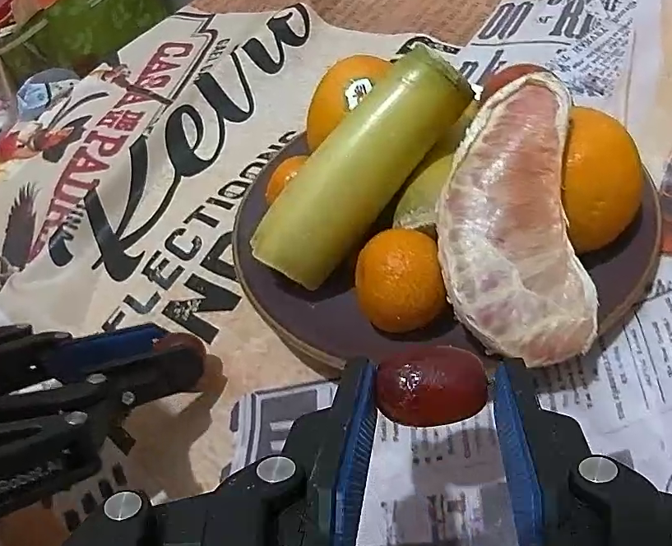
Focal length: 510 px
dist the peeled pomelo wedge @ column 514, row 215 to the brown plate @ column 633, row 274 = 0.06 meters
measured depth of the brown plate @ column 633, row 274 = 0.17 meters
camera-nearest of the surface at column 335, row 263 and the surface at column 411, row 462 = the surface at column 411, row 462
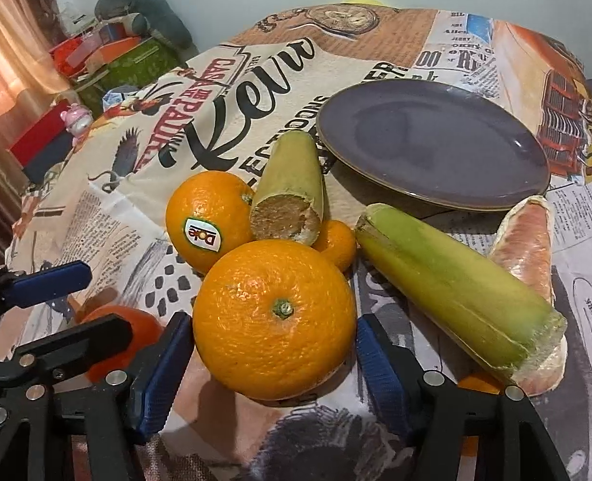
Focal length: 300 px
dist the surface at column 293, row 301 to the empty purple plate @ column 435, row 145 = 0.18 meters
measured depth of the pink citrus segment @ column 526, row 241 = 0.12 meters
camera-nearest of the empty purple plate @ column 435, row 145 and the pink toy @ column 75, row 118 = the empty purple plate
